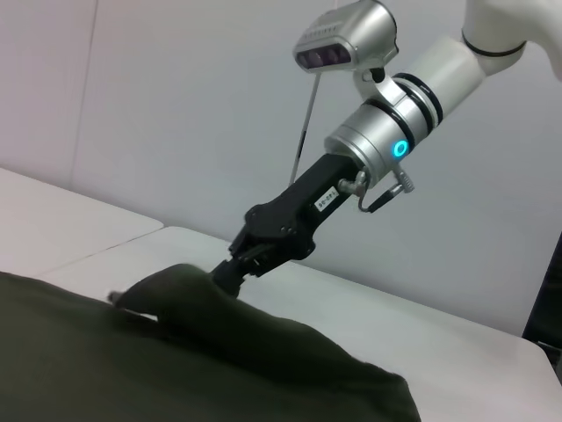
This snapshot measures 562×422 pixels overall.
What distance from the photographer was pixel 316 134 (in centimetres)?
79.6

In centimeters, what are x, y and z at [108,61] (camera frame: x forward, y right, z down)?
(86.1, -26.6, -24.4)

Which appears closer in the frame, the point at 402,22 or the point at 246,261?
the point at 246,261

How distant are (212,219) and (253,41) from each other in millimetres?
281

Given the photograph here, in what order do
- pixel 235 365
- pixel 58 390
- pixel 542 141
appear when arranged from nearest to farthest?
1. pixel 58 390
2. pixel 235 365
3. pixel 542 141

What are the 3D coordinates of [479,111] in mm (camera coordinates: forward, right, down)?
(738, 280, -140)

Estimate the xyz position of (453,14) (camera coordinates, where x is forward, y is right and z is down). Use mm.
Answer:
(724, 239, -267)

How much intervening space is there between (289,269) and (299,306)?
0.128 m

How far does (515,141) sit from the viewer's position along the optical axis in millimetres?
736

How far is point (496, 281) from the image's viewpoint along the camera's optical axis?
0.774 meters

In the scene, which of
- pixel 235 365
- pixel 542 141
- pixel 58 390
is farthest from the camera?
pixel 542 141

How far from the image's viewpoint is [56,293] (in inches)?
21.30

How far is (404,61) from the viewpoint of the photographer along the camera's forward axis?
74.9cm

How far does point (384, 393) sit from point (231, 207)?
17.41 inches

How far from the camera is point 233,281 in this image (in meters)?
0.502

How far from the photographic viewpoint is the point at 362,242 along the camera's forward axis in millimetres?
807

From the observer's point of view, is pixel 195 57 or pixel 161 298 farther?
pixel 195 57

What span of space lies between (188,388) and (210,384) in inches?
0.78

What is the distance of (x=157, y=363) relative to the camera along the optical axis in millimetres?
462

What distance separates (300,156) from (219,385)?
1.418 feet

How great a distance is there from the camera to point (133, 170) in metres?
0.883

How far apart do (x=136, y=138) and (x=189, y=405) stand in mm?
550
